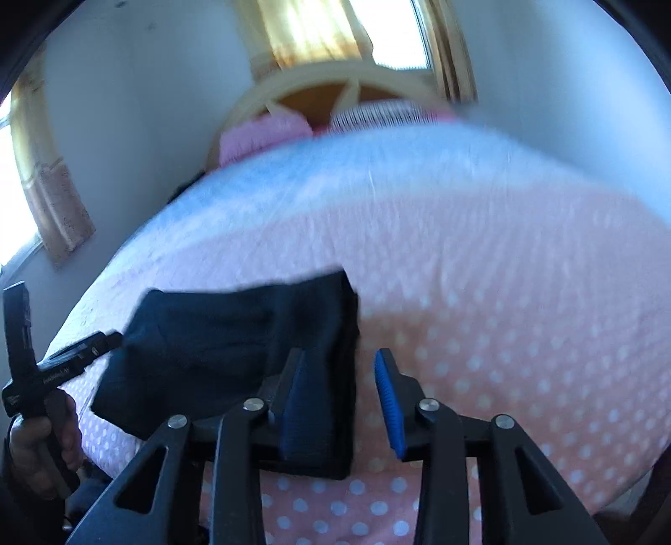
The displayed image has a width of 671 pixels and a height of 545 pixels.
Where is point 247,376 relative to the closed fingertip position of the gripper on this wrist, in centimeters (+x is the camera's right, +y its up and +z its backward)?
(-6.1, -2.2, -3.1)

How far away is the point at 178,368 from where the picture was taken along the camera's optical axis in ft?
0.553

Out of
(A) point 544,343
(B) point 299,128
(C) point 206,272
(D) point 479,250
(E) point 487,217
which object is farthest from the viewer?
(B) point 299,128

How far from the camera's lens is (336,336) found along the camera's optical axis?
16.0 centimetres

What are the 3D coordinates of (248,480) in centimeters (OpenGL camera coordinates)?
(-2.0, -4.4, -4.5)

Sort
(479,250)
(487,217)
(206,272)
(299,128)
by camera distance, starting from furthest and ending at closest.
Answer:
1. (299,128)
2. (206,272)
3. (487,217)
4. (479,250)

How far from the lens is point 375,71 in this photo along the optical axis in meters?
1.232

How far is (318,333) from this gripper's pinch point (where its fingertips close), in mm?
36

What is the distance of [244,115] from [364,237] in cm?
178.7

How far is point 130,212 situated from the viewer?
53.70 inches

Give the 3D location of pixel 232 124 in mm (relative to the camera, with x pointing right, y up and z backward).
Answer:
(-764, 1214, -1493)

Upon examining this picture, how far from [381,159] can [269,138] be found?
3.095 feet

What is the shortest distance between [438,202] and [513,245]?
5.77 inches

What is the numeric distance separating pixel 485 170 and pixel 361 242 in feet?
1.155

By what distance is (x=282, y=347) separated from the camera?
16.0 cm

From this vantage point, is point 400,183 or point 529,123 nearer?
point 400,183

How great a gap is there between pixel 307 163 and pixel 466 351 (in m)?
0.731

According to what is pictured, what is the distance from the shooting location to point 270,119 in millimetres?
1231

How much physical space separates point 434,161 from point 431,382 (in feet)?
1.758

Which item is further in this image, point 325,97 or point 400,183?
point 325,97

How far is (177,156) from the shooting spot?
163.5cm

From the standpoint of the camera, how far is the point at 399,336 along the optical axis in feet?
0.613

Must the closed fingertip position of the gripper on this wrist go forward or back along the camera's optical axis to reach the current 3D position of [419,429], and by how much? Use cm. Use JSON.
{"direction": "back", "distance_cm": 6.3}

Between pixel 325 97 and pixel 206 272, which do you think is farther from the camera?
pixel 325 97

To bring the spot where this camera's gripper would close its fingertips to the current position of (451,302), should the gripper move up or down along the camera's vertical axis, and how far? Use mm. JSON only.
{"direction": "up", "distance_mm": 26}

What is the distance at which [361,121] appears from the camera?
1.225 meters

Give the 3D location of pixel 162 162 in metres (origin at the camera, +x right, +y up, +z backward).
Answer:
(-1.513, 1.099, -1.652)
